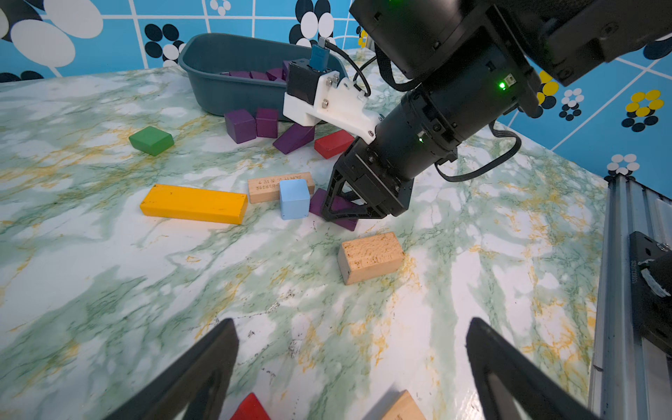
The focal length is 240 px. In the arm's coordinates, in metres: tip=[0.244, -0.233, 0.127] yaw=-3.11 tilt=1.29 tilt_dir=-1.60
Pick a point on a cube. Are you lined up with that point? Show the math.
Cube: pixel (150, 140)
Going straight down, the gripper lands at: (317, 389)
Error right in the picture ≈ -0.222 m
Error up in the picture ≈ 0.215 m
Picture right, in the arm's axes = (cos(yaw), sin(yaw)) = (cos(-3.11), sin(-3.11)) = (-1.000, -0.032)
Picture up, in the arm's axes = (-sin(yaw), cos(yaw)) = (0.032, -1.000)
Move = error right × picture right + error up × picture up = -0.222 × (-1.000, -0.032) + 0.215 × (0.032, -1.000) = (0.229, -0.208) m
New position = tip + move = (0.244, -0.233) + (0.229, -0.208) = (0.473, -0.441) m
Distance to move = √(0.229² + (-0.208)²) = 0.309 m
Lined up (within 0.02 m)? 0.309 ≥ 0.02, so no
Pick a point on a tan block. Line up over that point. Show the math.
Tan block: pixel (369, 257)
Going straight down, the gripper lands at: (317, 389)
Error right in the picture ≈ 0.040 m
Error up in the picture ≈ 0.092 m
Picture right, in the arm's axes = (cos(yaw), sin(yaw)) = (cos(-3.11), sin(-3.11)) = (-1.000, -0.032)
Picture up, in the arm's axes = (-sin(yaw), cos(yaw)) = (0.032, -1.000)
Move = error right × picture right + error up × picture up = 0.040 × (-1.000, -0.032) + 0.092 × (0.032, -1.000) = (-0.037, -0.093) m
New position = tip + move = (0.244, -0.233) + (-0.037, -0.093) = (0.207, -0.326) m
Distance to move = √((-0.037)² + (-0.093)²) = 0.100 m
Already lined up (within 0.02 m)? 0.100 ≥ 0.02, so no
